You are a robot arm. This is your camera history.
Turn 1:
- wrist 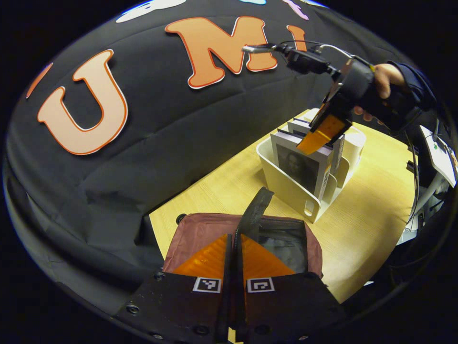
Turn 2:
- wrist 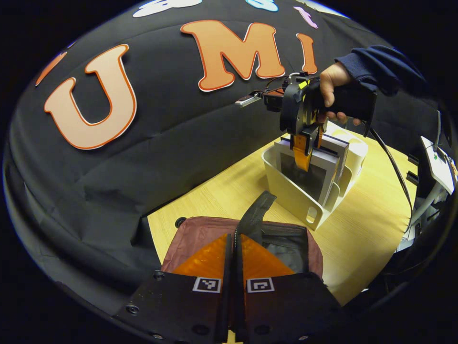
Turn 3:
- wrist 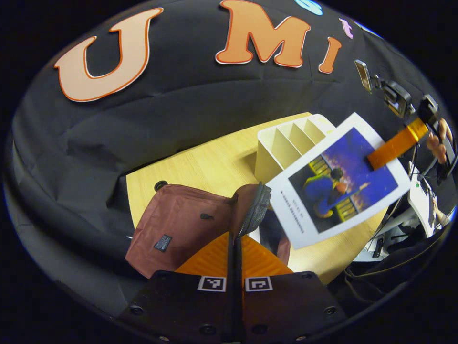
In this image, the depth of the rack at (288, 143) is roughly 18 inches.
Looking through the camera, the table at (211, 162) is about 25 inches away.
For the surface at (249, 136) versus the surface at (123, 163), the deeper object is the surface at (249, 136).
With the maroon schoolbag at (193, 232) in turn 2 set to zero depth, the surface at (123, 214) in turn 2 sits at 5 inches.
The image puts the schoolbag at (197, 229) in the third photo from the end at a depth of 14 inches.
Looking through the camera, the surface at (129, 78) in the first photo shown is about 9 inches away.
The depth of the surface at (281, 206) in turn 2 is 18 inches.
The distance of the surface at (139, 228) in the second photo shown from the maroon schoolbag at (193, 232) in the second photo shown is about 13 inches.
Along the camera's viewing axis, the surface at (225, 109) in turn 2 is 18 inches out.
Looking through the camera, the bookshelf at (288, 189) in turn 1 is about 15 inches away.
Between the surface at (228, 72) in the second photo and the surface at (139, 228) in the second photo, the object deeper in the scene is the surface at (139, 228) in the second photo.
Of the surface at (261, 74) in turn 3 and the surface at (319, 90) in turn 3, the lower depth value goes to the surface at (261, 74) in turn 3.
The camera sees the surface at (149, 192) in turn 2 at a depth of 20 inches.
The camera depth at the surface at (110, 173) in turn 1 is 14 inches.
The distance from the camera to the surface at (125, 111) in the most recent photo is 12 inches.
